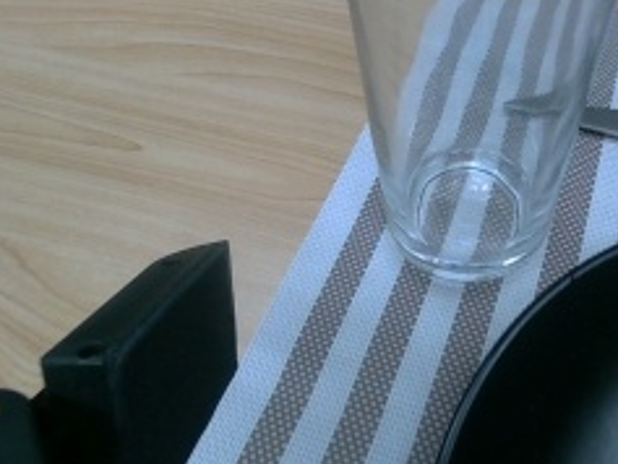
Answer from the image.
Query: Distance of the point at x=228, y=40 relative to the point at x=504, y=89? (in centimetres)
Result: Just about 19.0cm.
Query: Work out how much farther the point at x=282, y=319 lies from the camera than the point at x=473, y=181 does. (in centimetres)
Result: The point at x=282, y=319 is farther by 4.0cm.
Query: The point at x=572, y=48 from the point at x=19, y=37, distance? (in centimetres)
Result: Estimated: 29.0cm.
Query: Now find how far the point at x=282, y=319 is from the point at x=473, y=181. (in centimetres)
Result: The distance is about 7.8cm.
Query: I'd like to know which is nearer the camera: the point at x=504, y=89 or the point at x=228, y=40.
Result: It looks like the point at x=504, y=89 is nearer.
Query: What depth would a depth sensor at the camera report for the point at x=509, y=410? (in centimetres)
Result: The camera is 13.8cm from the point at x=509, y=410.
